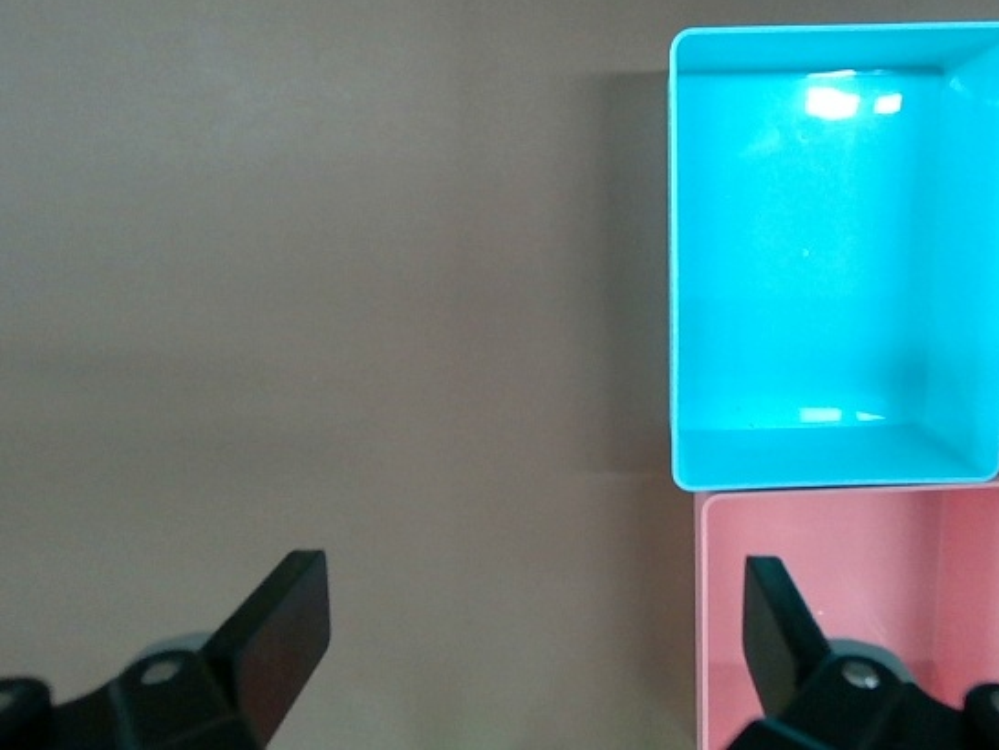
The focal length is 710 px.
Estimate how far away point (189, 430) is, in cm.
60.1
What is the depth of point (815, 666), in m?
0.112
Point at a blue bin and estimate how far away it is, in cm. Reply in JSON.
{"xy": [848, 160], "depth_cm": 56.9}
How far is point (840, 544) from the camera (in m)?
0.620
